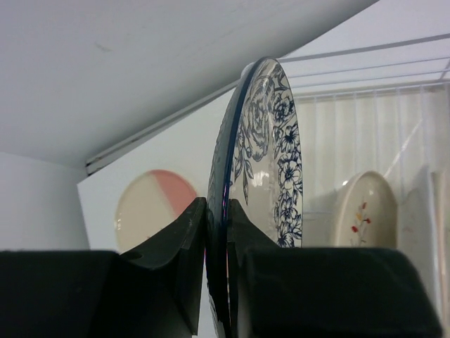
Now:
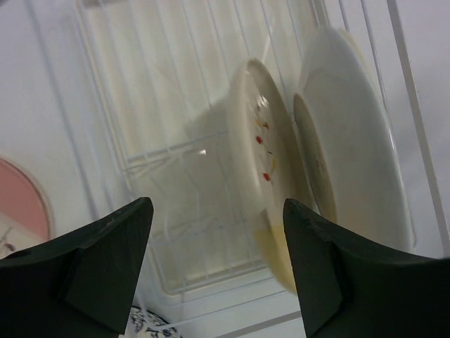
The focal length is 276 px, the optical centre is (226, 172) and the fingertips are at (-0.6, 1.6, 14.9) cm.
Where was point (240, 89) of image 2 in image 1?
[348, 191]
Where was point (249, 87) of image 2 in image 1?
[356, 191]
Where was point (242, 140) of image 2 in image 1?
[336, 226]
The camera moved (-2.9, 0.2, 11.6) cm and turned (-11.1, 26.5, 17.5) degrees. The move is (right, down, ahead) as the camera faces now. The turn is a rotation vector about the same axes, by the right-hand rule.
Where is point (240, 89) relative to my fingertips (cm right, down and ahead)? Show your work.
In image 1: (348, 191)
Lens distortion: small
With the camera's turn undone = (348, 191) rotated by (11.1, -26.5, -17.5) degrees = (207, 122)
Disparity in x = 207 - 240 = -33 px
Pixels from centre = 207 - 226 = -19 px
Depth = (focal length * move right - pixels from centre * move ahead) / disparity = (276 * (-2.9) - (-19) * 11.6) / (-33) = (-800.4 - (-220.4)) / (-33) = -580 / (-33) = 17.6 cm
Right of the camera = (x - centre x) * depth / focal length = (240 - 226) * 17.6 / 276 = 0.9 cm
Down from the camera = (y - centre y) * depth / focal length = (89 - 172) * 17.6 / 276 = -5.3 cm
Offset = (right, down, depth) - fingertips = (0.9, -5.3, 17.6) - (-0.6, 1.6, 14.9) = (1.5, -6.9, 2.7) cm
Is that point where the fingertips would close? no
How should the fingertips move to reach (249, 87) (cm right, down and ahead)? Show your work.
In image 1: (356, 191)
Lens distortion: small
With the camera's turn undone = (356, 191) rotated by (11.1, -26.5, -17.5) degrees = (214, 120)
Disparity in x = 214 - 249 = -35 px
Pixels from centre = 214 - 226 = -12 px
Depth = (focal length * move right - pixels from centre * move ahead) / disparity = (276 * (-2.9) - (-12) * 11.6) / (-35) = (-800.4 - (-139.2)) / (-35) = -661.2 / (-35) = 18.9 cm
Right of the camera = (x - centre x) * depth / focal length = (249 - 226) * 18.9 / 276 = 1.6 cm
Down from the camera = (y - centre y) * depth / focal length = (87 - 172) * 18.9 / 276 = -5.8 cm
Offset = (right, down, depth) - fingertips = (1.6, -5.8, 18.9) - (-0.6, 1.6, 14.9) = (2.2, -7.4, 4.0) cm
Is that point where the fingertips would close? no
